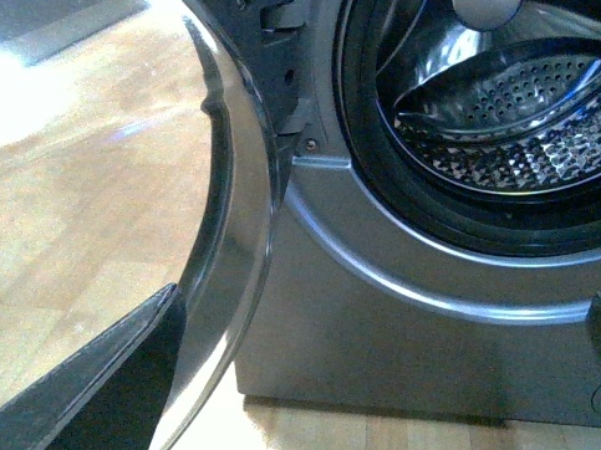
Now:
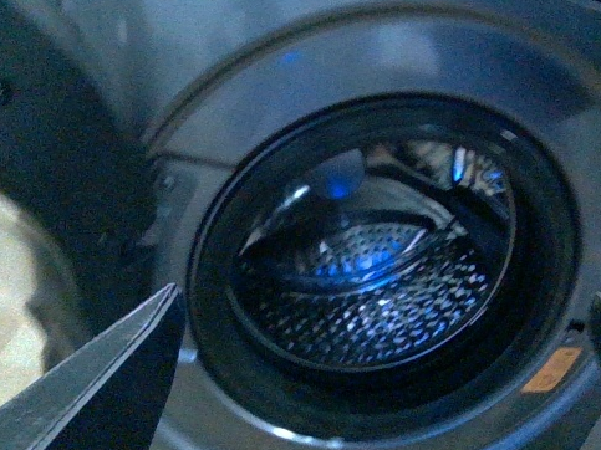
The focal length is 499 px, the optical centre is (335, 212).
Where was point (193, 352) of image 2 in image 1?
[348, 160]
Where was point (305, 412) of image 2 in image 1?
[470, 228]
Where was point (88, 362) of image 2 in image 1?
on the gripper
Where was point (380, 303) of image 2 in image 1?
[549, 147]
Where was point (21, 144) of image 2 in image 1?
out of view
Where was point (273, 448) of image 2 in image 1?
[439, 265]
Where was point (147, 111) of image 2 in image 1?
out of view
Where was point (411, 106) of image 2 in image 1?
out of view
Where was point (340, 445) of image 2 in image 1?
[510, 263]
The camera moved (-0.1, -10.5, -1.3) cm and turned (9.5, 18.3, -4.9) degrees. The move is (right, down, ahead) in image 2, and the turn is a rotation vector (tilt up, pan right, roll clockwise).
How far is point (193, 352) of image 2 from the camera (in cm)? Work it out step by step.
Same point in image 1: (348, 160)
Lens distortion: small
Without the rotation = (348, 160) rotated by (-9.5, -18.3, 4.9) degrees = (185, 237)
Parallax in y = 237 - 352 = -115 px
Pixels from centre = 237 - 212 = 25 px
Depth = (focal length · move down - pixels from centre · move ahead) / parallax = (499 · (-10.5) - 25 · (-1.3)) / (-115) = (-5239.5 - (-32.5)) / (-115) = -5207 / (-115) = 45.3 cm
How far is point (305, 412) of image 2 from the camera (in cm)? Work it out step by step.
Same point in image 1: (470, 228)
Lens distortion: small
Without the rotation = (470, 228) rotated by (-9.5, -18.3, 4.9) degrees = (303, 315)
Parallax in y = 315 - 412 = -97 px
Pixels from centre = 315 - 212 = 103 px
Depth = (focal length · move down - pixels from centre · move ahead) / parallax = (499 · (-10.5) - 103 · (-1.3)) / (-97) = (-5239.5 - (-133.9)) / (-97) = -5105.6 / (-97) = 52.6 cm
